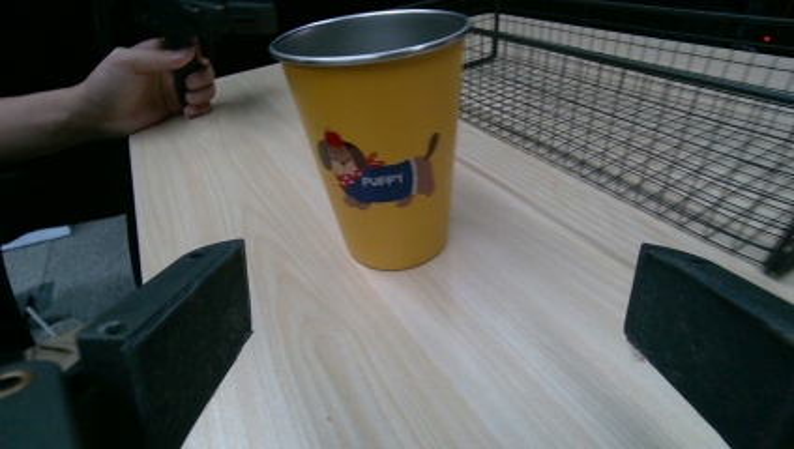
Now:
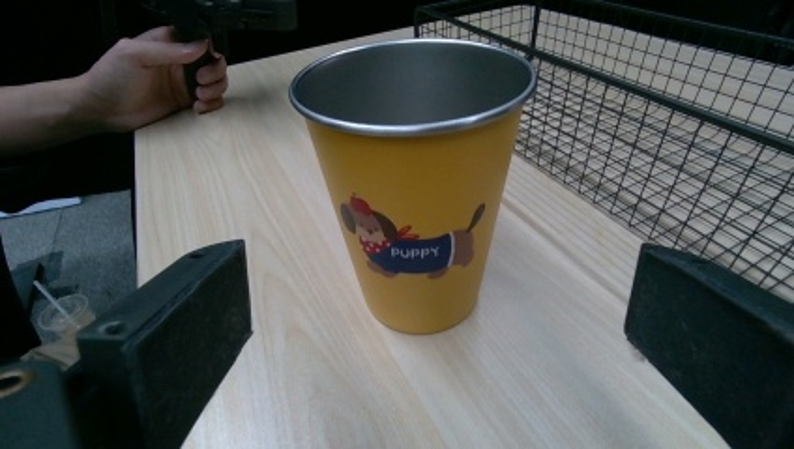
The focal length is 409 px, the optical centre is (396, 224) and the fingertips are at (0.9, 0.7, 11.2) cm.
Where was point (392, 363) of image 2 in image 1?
[372, 293]
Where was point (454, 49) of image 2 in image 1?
[407, 17]
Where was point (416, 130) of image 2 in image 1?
[373, 57]
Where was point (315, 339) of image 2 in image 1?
[303, 281]
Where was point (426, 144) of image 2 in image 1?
[383, 72]
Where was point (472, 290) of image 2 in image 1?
[441, 227]
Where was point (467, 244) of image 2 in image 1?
[427, 172]
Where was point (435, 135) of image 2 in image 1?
[389, 62]
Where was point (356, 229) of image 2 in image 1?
[332, 164]
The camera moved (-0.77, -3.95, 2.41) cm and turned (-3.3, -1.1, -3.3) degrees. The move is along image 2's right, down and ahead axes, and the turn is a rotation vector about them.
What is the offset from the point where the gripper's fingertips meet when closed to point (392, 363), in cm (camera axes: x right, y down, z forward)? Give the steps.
In image 1: (372, 293)
Lens distortion: small
Without the rotation = (372, 293) rotated by (3.3, 1.1, 3.3) degrees = (377, 268)
Parallax in y = 268 − 363 = -95 px
Pixels from centre = 268 − 224 = 44 px
Depth = (focal length × move down − pixels from centre × move ahead) / parallax = (409 × (-3.95) − 44 × 2.41) / (-95) = (-1615.55 − 106.04) / (-95) = -1721.59 / (-95) = 18.1 cm
Right of the camera = (x − centre x) × depth / focal length = (392 − 396) × 18.1 / 409 = -0.2 cm
Down from the camera = (y − centre y) × depth / focal length = (363 − 224) × 18.1 / 409 = 6.2 cm
From the fingertips = (right, down, depth) − fingertips = (-0.2, 6.2, 18.1) − (0.9, 0.7, 11.2) = (-1.1, 5.5, 6.9) cm
Between the fingers? no
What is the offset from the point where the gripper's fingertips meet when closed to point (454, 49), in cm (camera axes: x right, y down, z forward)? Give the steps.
In image 1: (407, 17)
Lens distortion: small
Without the rotation = (407, 17) rotated by (3.3, 1.1, 3.3) degrees = (428, -12)
Parallax in y = -12 − 49 = -61 px
Pixels from centre = -12 − 224 = -236 px
Depth = (focal length × move down − pixels from centre × move ahead) / parallax = (409 × (-3.95) − (-236) × 2.41) / (-61) = (-1615.55 − (-568.76)) / (-61) = -1046.79 / (-61) = 17.2 cm
Right of the camera = (x − centre x) × depth / focal length = (454 − 396) × 17.2 / 409 = 2.4 cm
Down from the camera = (y − centre y) × depth / focal length = (49 − 224) × 17.2 / 409 = -7.4 cm
From the fingertips = (right, down, depth) − fingertips = (2.4, -7.4, 17.2) − (0.9, 0.7, 11.2) = (1.5, -8.1, 6.0) cm
Between the fingers? no
